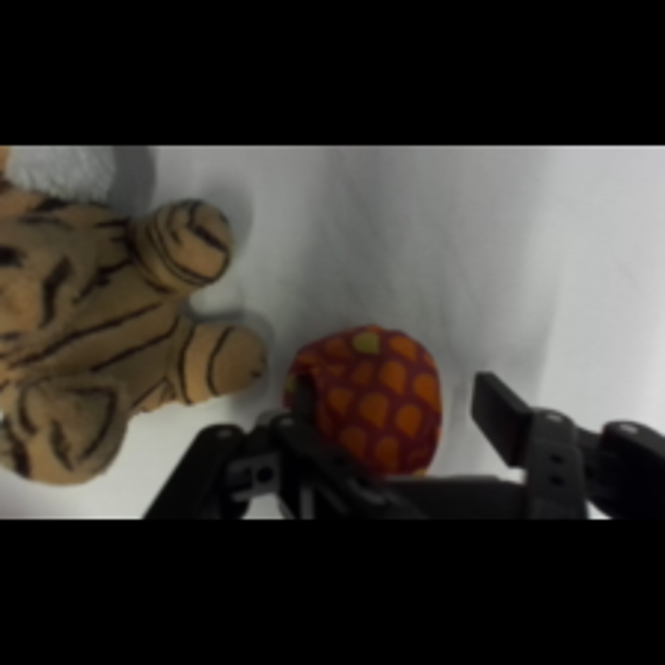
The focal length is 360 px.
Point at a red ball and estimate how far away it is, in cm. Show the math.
Position in the image: (369, 399)
Opposite edges: (307, 345), (438, 438)
Size in pixels = sqrt((438 - 307)**2 + (438 - 345)**2) = 161 px
Actual size ~ 6.1 cm
Depth = focal length * actual size / size in pixels = 360 * 6.1 / 161 = 13.6 cm
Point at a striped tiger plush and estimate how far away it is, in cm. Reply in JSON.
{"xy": [105, 342], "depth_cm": 11.6}
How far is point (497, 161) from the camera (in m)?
0.163
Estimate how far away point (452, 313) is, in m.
0.169
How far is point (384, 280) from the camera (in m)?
0.163
